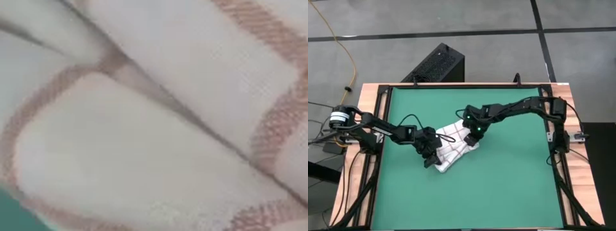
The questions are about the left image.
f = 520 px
(1) Camera-wise, the surface at (133,81) or the surface at (295,53), which is closer?
A) the surface at (295,53)
B) the surface at (133,81)
Solution: A
(2) What depth would a depth sensor at the camera report for the surface at (34,172)?
A) 0.072 m
B) 0.139 m
Solution: B
(3) How far is the surface at (45,152) located from the surface at (295,53)?
A) 0.038 m
B) 0.068 m
Solution: B
(4) Figure out whether the surface at (48,45) or the surface at (45,152) is nearer the camera.
A) the surface at (45,152)
B) the surface at (48,45)
Solution: A
(5) Please verify whether the lens is less than 0.07 m from the surface at (267,16).
A) Yes
B) No
Solution: B
